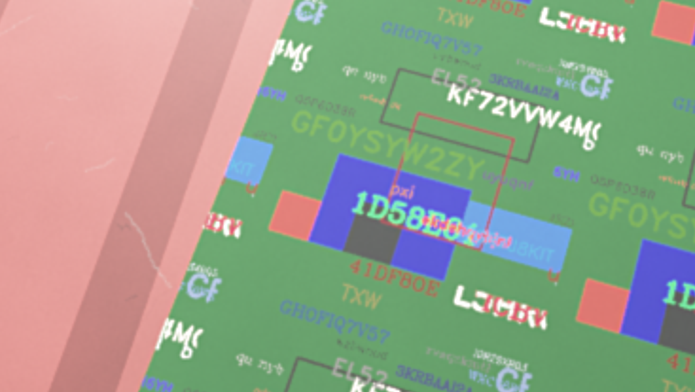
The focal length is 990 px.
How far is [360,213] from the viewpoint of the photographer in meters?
0.206

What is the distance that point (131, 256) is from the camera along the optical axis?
22.6cm

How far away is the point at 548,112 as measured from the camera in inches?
8.17

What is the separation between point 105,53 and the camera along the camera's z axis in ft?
0.796

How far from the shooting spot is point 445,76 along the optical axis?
8.39 inches

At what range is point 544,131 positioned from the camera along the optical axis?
20.6 centimetres

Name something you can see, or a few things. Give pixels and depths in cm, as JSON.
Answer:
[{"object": "book", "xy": [569, 188], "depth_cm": 20.2}]

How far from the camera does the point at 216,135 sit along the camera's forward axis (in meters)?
0.232
